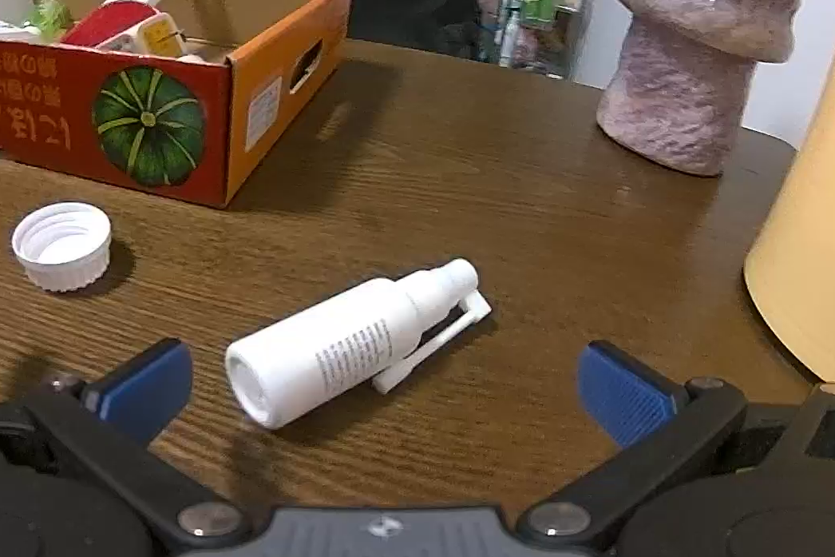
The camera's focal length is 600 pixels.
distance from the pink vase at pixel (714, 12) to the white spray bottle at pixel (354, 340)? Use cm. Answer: About 29.1 cm.
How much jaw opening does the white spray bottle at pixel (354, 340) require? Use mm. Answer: About 36 mm.
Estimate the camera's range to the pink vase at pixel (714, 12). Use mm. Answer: About 307 mm.
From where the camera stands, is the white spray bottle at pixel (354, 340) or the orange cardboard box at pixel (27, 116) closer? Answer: The white spray bottle.
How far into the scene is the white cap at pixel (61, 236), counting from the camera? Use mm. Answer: About 209 mm.
